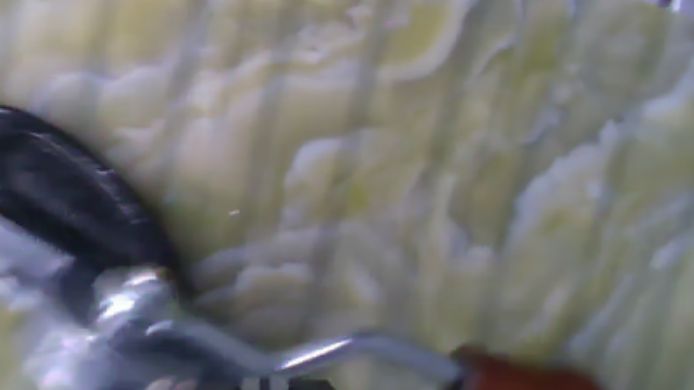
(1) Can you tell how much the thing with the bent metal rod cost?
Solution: No, I can't tell its price from the picture.
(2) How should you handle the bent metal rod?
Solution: Grip it gently but firmly and avoid forcing it, in case it is attached to something that moves.
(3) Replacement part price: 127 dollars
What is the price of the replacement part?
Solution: 127 dollars
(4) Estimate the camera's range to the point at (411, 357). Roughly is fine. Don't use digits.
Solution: Forty centimetres
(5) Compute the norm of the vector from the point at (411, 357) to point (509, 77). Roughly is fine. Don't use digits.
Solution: Fifteen centimetres
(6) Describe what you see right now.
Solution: A blurry close view of a pale yellow-green and whitish mottled surface, with a dark rounded object at the left and a bent silvery metal rod leading to something reddish at the bottom.
